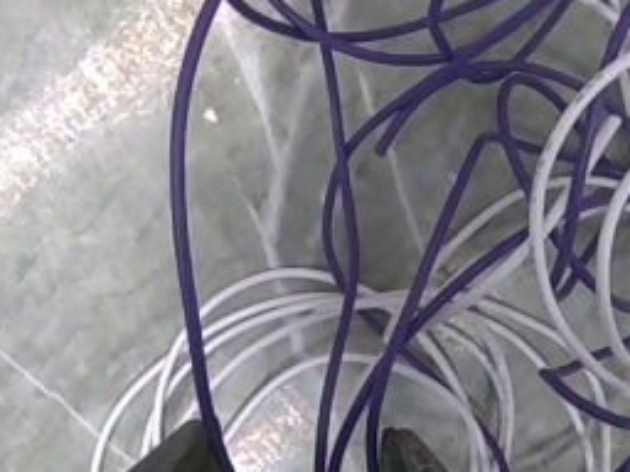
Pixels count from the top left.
- What's the distance to the surface at x=495, y=202 from the camera position?
[A] 0.363 meters [B] 0.195 meters [C] 0.677 meters [D] 0.104 meters
- B
- Give me the range from the camera to the surface at x=161, y=365.
[A] 0.111 meters [B] 0.201 meters [C] 0.061 meters [D] 0.033 meters
- B
- Please report the distance between the lens and the surface at x=333, y=197.
[A] 0.302 meters [B] 0.194 meters
- B
- From the camera, how far is the surface at x=476, y=313?
[A] 0.199 meters [B] 0.389 meters [C] 0.102 meters
- A
- From the camera, how far is the surface at x=360, y=79?
[A] 0.643 meters [B] 0.190 meters [C] 1.182 meters [D] 0.350 meters
- B
